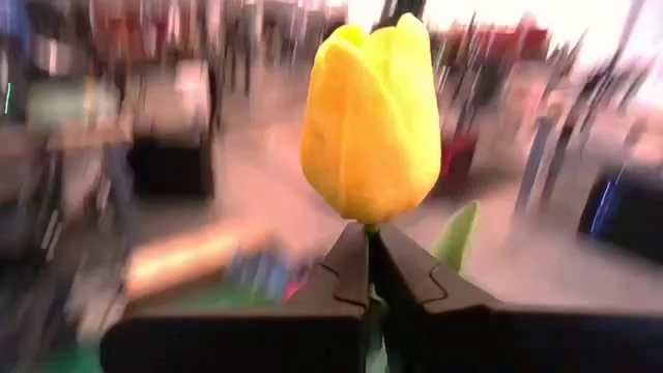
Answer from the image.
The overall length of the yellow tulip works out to 5.4 cm.
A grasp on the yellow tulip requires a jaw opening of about 3.8 cm.
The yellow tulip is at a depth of 8.7 cm.
